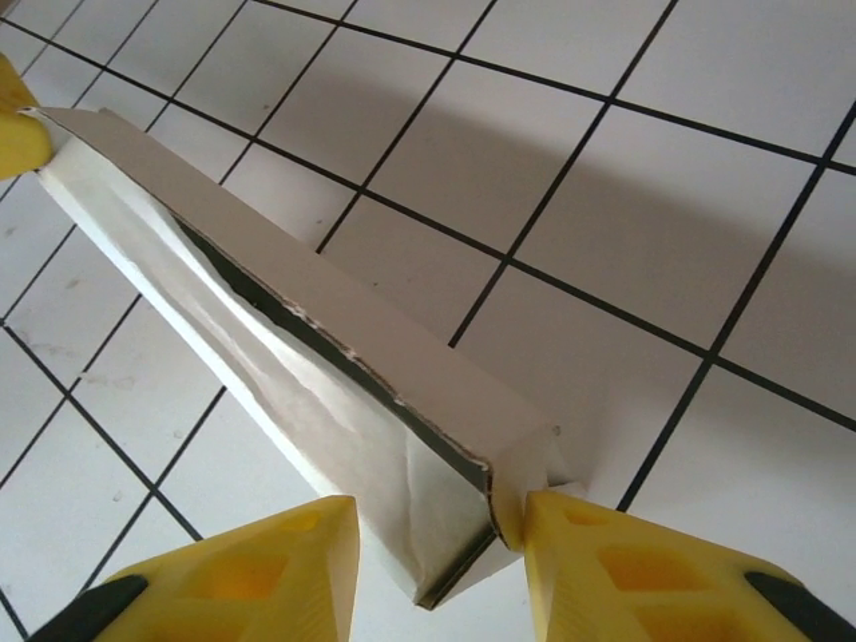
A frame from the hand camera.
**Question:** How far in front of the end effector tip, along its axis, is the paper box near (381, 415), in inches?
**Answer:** Roughly 0.5 in.

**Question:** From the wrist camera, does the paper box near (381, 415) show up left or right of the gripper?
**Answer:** For the paper box near (381, 415), it's left.

